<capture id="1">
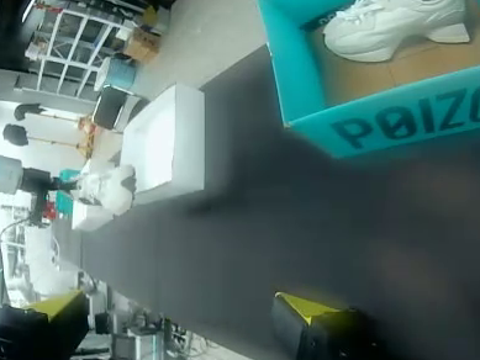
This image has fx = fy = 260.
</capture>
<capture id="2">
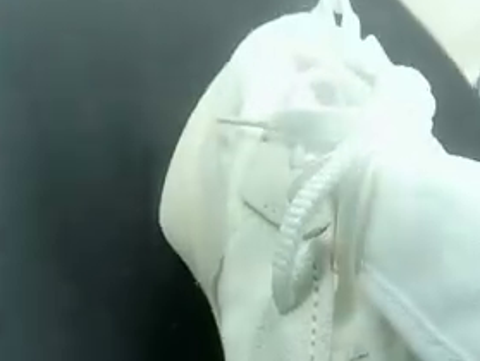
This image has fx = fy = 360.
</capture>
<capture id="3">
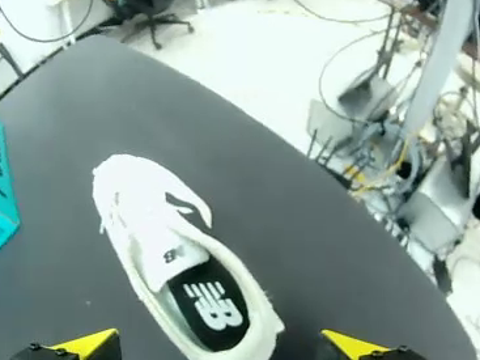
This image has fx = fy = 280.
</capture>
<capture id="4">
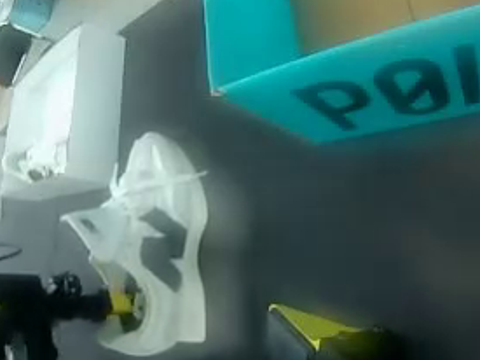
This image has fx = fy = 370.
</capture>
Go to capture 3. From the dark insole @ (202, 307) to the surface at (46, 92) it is 26 inches.
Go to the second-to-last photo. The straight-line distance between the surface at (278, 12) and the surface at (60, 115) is 102 inches.
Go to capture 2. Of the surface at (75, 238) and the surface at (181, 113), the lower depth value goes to the surface at (75, 238).
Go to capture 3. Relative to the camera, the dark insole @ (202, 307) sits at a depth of 9 inches.
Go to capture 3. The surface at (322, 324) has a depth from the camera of 10 inches.
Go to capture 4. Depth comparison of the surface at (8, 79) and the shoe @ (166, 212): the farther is the surface at (8, 79).
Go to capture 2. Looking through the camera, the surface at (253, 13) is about 11 inches away.
